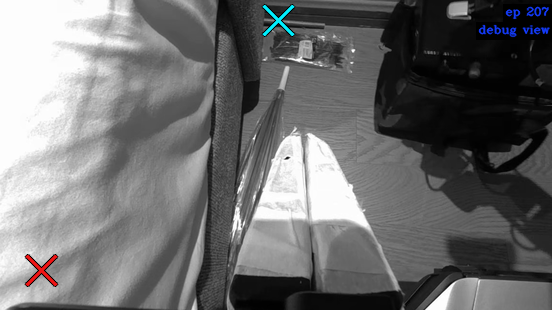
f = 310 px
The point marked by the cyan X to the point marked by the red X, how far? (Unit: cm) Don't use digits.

seventy-nine centimetres

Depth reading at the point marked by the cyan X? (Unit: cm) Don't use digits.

eighty-one centimetres

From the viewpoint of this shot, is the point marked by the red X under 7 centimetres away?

no

